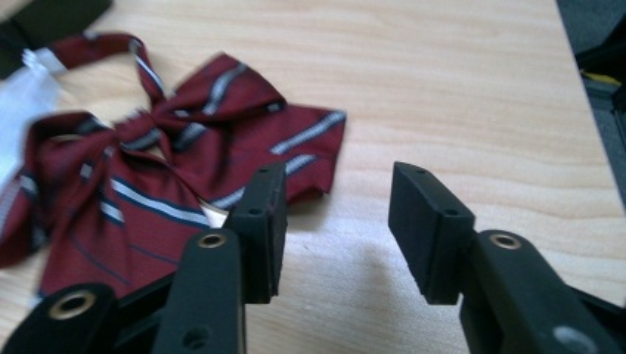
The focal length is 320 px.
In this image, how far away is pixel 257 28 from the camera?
0.670 feet

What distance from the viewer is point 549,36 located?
0.199 meters

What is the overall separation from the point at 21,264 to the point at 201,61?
129 millimetres

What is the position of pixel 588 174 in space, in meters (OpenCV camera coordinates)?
(0.125, -0.001, 0.144)

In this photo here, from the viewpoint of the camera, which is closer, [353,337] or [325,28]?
[353,337]

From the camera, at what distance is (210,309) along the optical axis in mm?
51

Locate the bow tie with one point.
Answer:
(183, 148)

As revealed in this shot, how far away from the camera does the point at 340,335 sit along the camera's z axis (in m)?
0.109

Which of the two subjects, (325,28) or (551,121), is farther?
(325,28)

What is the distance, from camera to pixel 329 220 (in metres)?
0.133

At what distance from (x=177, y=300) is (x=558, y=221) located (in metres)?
0.147

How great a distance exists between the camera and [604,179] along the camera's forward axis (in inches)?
5.63

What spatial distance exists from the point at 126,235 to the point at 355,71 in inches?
5.48

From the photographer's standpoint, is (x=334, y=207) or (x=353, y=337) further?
(x=334, y=207)

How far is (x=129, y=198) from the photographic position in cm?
13.2

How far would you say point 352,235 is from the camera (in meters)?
0.129

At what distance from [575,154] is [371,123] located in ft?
0.317

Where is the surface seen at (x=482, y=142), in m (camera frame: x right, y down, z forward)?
(0.082, -0.017, 0.154)
